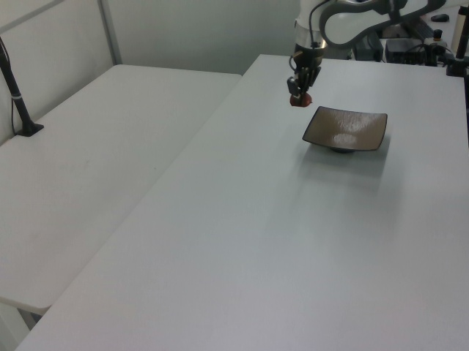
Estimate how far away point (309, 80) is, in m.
1.215
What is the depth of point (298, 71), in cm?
116.7
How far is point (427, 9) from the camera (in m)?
0.894
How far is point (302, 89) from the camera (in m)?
1.216
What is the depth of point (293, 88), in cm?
118.6
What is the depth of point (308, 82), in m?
1.219
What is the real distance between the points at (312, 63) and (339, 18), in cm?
20.1
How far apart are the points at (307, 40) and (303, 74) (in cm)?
10.5
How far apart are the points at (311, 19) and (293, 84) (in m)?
0.170
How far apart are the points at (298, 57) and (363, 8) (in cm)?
24.5
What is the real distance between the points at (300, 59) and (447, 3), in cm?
36.2
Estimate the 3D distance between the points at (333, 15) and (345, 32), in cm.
4.5
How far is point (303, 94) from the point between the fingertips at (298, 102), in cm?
2.8
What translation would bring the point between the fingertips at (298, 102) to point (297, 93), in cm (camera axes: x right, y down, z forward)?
-1.3, -1.3, -6.3
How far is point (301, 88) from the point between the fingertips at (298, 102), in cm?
6.6
